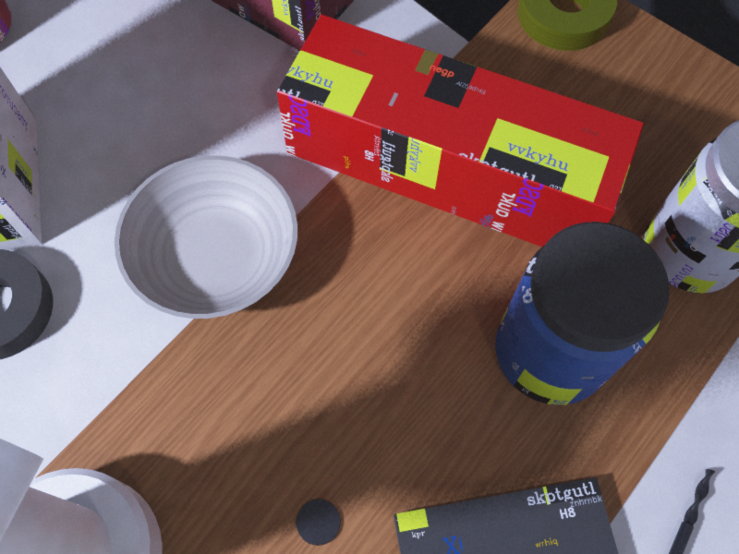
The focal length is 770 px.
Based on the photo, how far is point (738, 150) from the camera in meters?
0.416

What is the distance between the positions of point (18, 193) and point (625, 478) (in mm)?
414

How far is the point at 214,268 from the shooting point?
0.505m

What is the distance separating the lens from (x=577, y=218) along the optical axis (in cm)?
46.9

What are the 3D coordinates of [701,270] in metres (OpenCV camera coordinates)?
(0.203, -0.004, 0.470)

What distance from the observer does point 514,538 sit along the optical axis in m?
0.434

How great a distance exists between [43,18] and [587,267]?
459 millimetres

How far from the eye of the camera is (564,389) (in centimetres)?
43.6

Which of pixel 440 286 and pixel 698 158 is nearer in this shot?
pixel 698 158

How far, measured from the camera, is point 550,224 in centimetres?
48.8

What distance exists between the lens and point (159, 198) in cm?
50.8

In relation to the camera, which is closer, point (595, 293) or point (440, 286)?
point (595, 293)

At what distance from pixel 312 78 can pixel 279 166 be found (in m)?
0.080

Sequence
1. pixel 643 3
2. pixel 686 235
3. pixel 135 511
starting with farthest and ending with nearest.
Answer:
pixel 643 3 > pixel 686 235 > pixel 135 511

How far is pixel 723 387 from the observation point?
48.0cm

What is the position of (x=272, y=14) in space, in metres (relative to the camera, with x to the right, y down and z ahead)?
(-0.071, -0.192, 0.562)

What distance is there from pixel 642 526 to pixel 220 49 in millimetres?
439
